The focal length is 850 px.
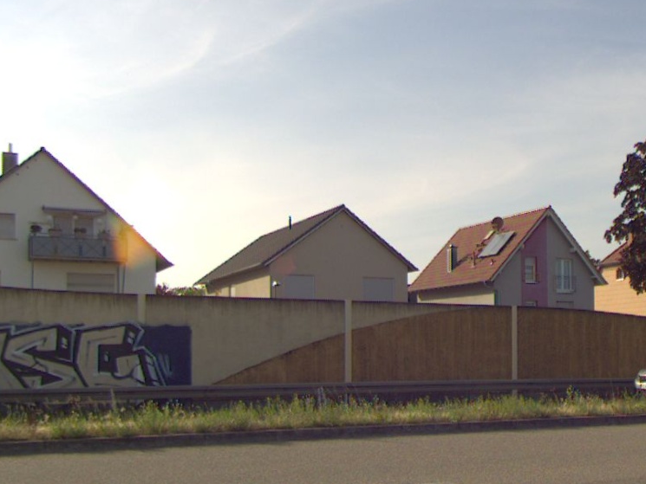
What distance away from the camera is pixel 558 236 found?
55163 mm

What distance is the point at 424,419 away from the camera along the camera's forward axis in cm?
1296

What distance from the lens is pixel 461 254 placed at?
5780cm

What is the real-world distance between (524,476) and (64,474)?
15.2 feet

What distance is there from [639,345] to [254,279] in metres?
24.3

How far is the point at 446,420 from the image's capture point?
513 inches

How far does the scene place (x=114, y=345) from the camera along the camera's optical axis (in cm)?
2289

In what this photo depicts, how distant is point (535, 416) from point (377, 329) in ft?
40.2

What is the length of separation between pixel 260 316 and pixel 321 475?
16.0 metres

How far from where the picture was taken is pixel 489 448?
10.4 meters

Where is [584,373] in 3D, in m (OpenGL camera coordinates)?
(8.47, -4.07, -26.65)

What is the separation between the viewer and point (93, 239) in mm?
42257

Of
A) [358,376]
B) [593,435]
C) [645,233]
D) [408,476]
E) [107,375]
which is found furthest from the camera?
[645,233]

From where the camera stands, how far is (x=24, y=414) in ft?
36.8

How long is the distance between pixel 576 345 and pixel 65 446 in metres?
21.5

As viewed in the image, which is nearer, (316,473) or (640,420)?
(316,473)

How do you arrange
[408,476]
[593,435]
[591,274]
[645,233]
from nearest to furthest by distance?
[408,476]
[593,435]
[645,233]
[591,274]

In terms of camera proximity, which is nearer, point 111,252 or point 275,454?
point 275,454

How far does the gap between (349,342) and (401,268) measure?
2503 centimetres

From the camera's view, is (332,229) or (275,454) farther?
(332,229)

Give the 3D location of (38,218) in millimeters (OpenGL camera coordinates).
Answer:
(-13569, 983, -42995)

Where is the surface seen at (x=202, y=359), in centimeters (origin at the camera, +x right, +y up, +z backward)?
(-326, -313, -2367)

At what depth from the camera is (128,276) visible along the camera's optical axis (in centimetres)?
4429
